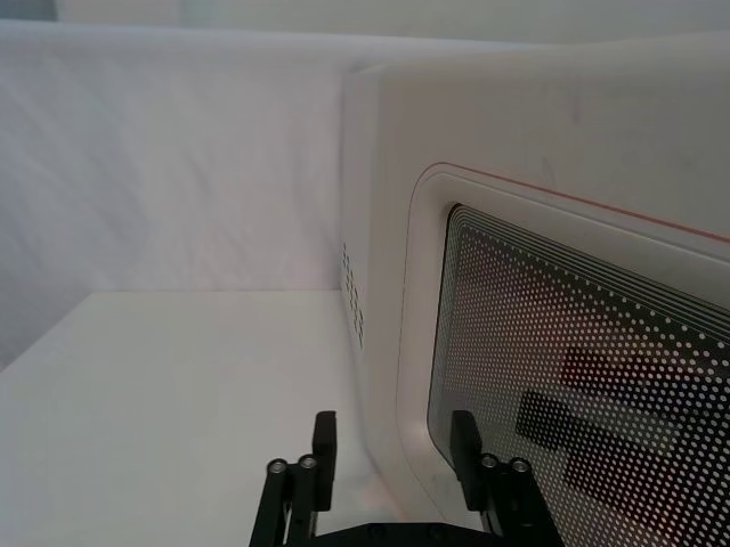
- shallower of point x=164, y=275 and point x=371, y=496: Point x=371, y=496.
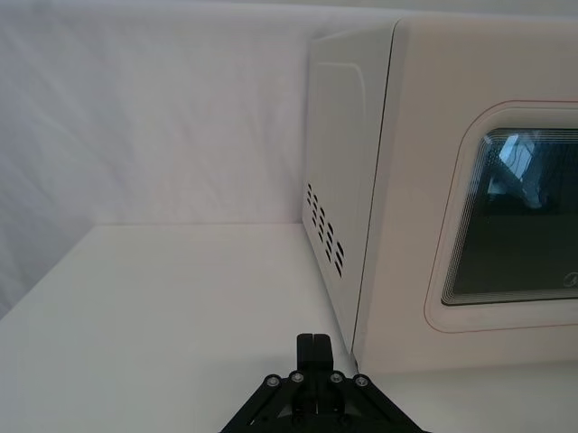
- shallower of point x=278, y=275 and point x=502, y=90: Point x=502, y=90.
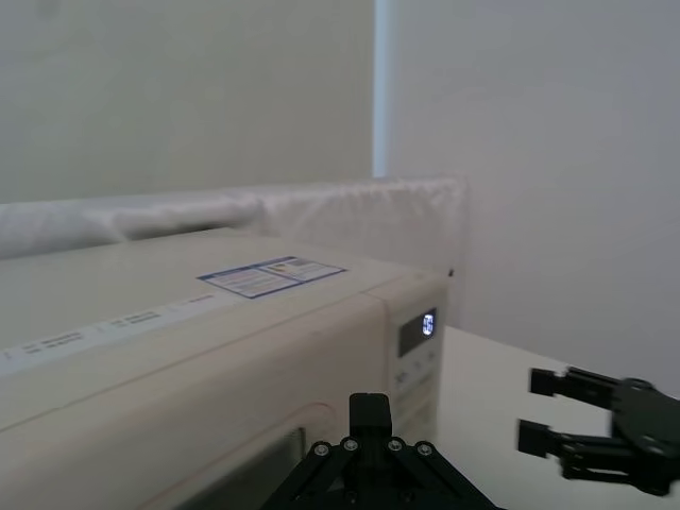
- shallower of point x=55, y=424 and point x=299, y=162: Point x=55, y=424.
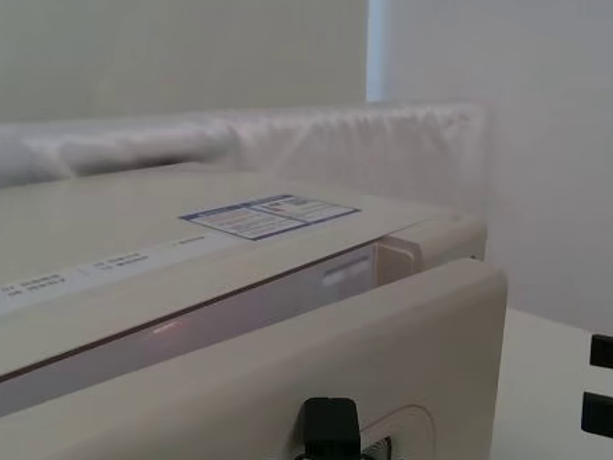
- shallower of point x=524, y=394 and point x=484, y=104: Point x=524, y=394.
